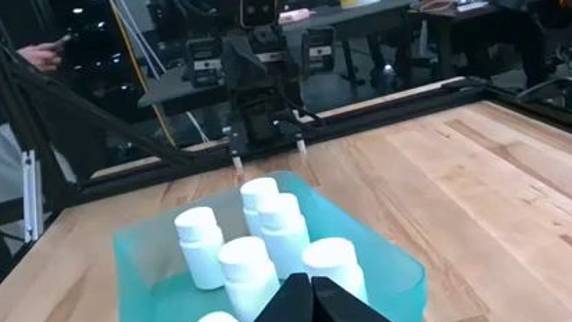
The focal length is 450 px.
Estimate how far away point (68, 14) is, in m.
3.352
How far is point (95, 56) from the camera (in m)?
3.449
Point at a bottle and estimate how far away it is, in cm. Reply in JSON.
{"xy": [202, 240], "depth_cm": 40.1}
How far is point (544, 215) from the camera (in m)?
0.399
